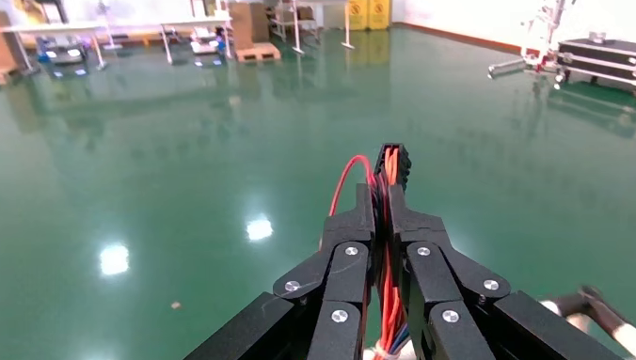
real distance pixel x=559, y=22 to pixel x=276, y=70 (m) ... 4.21
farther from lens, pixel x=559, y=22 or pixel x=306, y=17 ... pixel x=306, y=17
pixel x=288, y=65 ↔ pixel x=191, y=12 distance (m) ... 2.81
